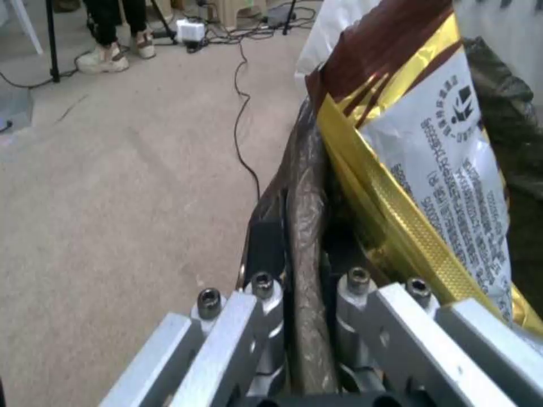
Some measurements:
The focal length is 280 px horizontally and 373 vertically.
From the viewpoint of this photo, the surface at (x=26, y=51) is 1.61 m away.
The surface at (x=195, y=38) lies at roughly 1.61 m from the camera.
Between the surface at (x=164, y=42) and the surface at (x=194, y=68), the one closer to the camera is the surface at (x=194, y=68).
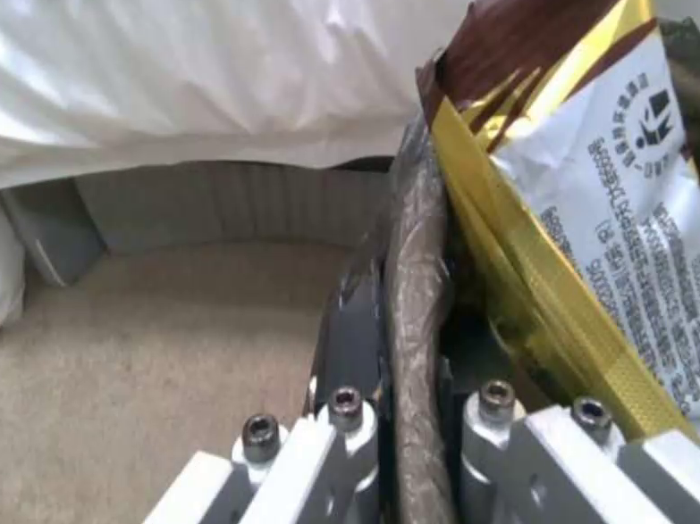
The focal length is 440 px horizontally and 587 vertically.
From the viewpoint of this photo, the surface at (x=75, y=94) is 0.51 m away.
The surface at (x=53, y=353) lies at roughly 0.68 m from the camera.
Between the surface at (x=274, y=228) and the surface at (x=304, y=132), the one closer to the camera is the surface at (x=304, y=132).
